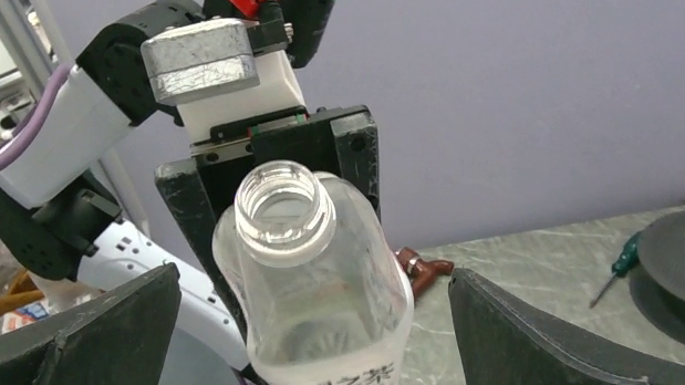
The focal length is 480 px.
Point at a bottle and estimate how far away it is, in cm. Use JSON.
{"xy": [303, 258], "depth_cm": 15.6}
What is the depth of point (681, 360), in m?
0.546
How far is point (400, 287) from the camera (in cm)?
18.2
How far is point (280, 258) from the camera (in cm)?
15.5
